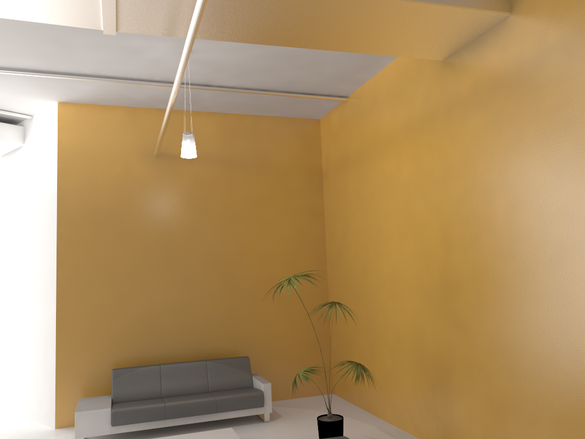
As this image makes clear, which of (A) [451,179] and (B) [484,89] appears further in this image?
(A) [451,179]

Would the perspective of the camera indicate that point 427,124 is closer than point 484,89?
No

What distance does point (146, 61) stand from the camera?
19.7ft

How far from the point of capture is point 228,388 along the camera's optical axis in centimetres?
704

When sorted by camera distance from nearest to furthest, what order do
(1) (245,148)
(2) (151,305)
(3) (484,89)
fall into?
(3) (484,89), (2) (151,305), (1) (245,148)

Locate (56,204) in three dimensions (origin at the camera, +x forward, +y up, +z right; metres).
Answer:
(7.08, 0.21, -3.29)

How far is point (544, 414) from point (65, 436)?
218 inches

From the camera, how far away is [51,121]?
7.34 meters

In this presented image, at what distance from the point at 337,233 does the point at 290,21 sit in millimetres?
4150

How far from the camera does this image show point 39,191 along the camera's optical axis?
7.49 metres

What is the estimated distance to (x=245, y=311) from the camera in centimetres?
777

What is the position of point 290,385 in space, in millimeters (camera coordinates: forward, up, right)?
(7869, -2578, -31)

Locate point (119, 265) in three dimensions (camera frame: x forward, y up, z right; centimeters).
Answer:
(726, -66, -248)

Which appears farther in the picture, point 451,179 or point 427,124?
point 427,124

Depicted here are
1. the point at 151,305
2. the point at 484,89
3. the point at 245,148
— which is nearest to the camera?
the point at 484,89

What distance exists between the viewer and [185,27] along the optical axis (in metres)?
4.26

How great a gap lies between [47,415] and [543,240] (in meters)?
6.58

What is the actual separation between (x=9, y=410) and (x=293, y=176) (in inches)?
224

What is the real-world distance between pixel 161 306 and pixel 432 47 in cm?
503

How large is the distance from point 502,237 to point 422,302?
4.83ft

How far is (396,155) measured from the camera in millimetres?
6225

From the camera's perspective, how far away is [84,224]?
7.16m

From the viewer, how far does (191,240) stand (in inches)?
300
